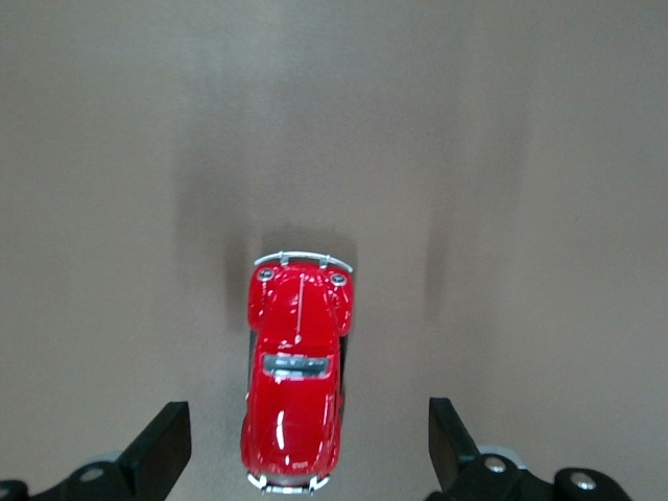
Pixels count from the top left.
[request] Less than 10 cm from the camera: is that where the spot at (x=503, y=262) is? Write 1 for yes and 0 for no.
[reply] 0
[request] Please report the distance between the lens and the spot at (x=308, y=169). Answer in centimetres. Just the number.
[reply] 18.3
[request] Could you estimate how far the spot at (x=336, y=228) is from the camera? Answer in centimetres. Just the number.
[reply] 18.8
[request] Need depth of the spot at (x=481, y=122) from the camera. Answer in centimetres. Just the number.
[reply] 18.5
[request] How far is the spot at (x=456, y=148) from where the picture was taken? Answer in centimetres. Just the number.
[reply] 18.6
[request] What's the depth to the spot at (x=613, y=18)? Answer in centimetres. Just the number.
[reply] 18.1
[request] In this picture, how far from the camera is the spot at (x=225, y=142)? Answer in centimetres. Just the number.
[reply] 17.9
